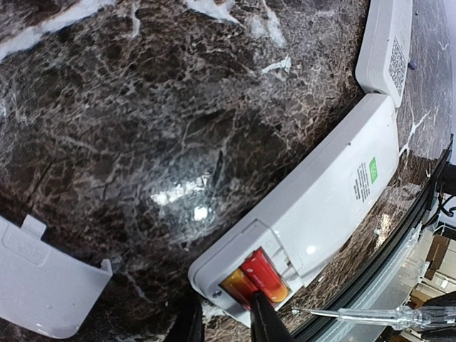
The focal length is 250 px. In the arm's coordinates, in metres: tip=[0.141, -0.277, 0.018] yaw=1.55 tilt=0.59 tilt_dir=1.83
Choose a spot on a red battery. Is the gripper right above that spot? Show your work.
Red battery: at (257, 267)
Where the gripper would land: (227, 301)
Error right in the image: about 0.009 m
Error up in the image: about 0.019 m
Image right, in the arm's axes = (cos(yaw), sin(yaw)) = (cos(1.55), sin(1.55)) = (0.021, 1.000)
Image up, in the arm's axes = (-sin(yaw), cos(yaw)) = (-1.000, 0.021)
Move = error right * image right + error up * image up = 0.009 * (0.021, 1.000) + 0.019 * (-1.000, 0.021) = (-0.019, 0.009) m
Target = tip + move = (0.141, -0.277) + (-0.019, 0.009) = (0.122, -0.268) m
Length of the move = sqrt((-0.019)^2 + 0.009^2) = 0.021 m
Lined up (within 0.02 m)? 0.021 >= 0.02, so no
